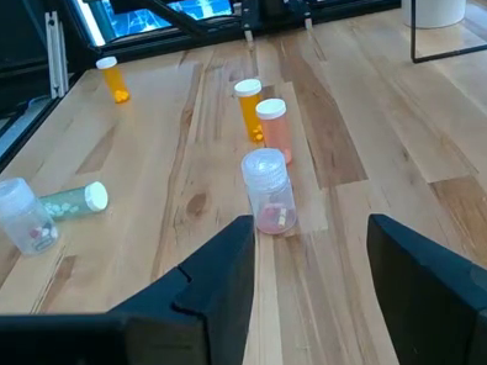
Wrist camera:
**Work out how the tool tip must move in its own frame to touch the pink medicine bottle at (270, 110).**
left: 0.020 metres, down: 0.023 metres, forward: 0.244 metres

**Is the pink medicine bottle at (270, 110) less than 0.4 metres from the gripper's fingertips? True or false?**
true

